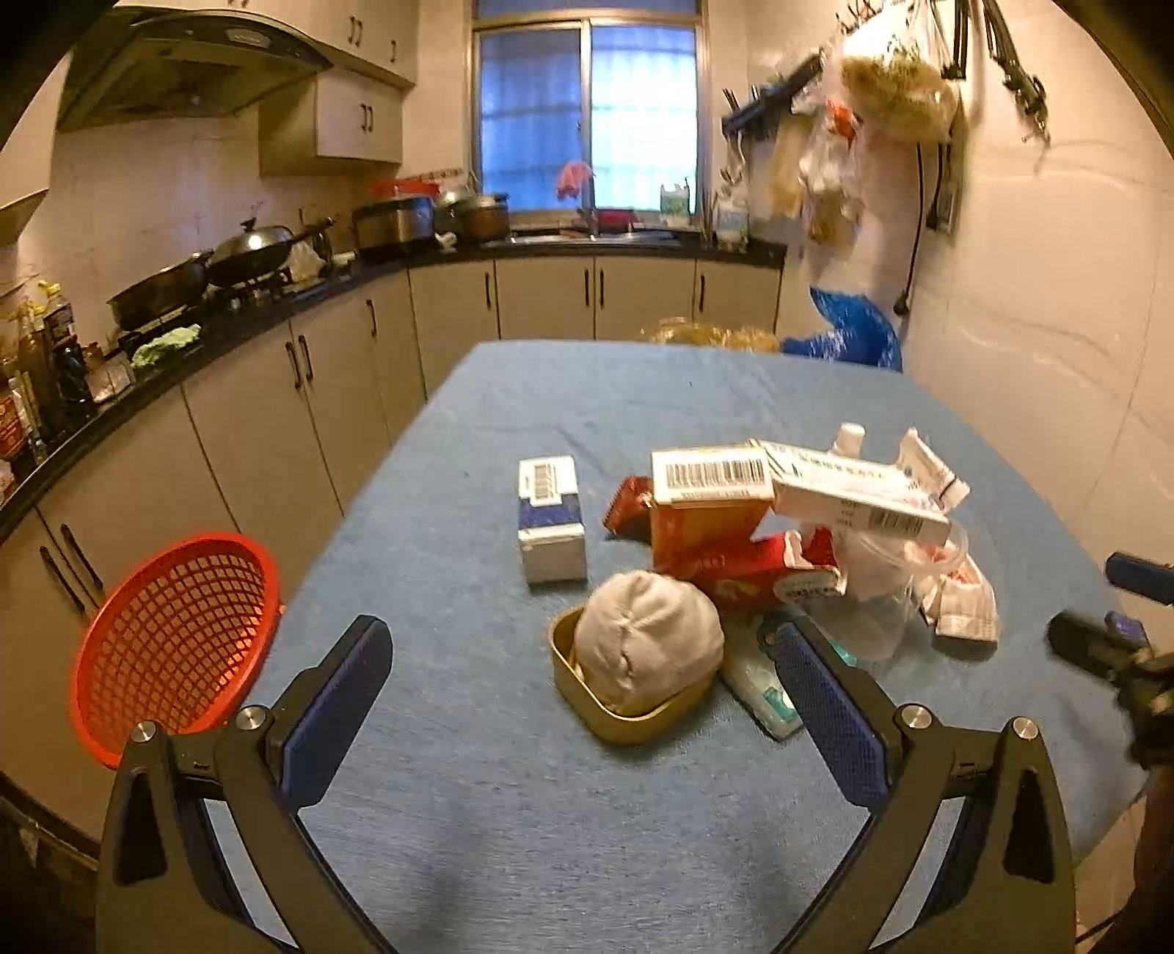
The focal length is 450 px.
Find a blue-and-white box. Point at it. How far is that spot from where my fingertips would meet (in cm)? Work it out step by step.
Where the fingertips would meet: pixel (582, 605), depth ≈ 13.1 cm
Blue-and-white box: pixel (552, 541), depth ≈ 23.9 cm
Forward = object depth − fingertip depth = 23.9 − 13.1 = 10.8 cm
Right of the fingertips ≈ -1.7 cm
Down from the fingertips ≈ -0.6 cm
Total distance = √(forward² + right² + down²) = √(10.8² + (-1.7)² + (-0.6)²) = 10.9 cm
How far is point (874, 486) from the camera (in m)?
0.172
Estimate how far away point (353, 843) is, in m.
0.125
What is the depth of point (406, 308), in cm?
153.8
